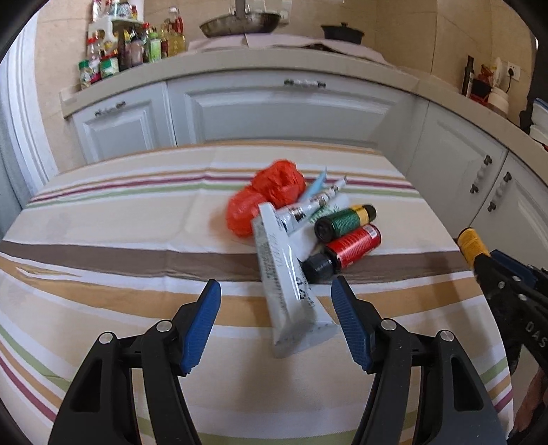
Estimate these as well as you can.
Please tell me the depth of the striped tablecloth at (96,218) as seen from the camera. 20.0 cm.
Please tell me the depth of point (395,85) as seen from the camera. 50.3 cm.
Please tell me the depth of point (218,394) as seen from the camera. 9.2 cm.
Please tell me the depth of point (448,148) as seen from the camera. 46.1 cm.
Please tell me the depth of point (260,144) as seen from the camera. 34.1 cm.
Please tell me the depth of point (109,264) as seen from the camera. 15.4 cm.
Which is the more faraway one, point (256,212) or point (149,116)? Point (149,116).
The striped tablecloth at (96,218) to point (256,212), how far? 20.7 cm.
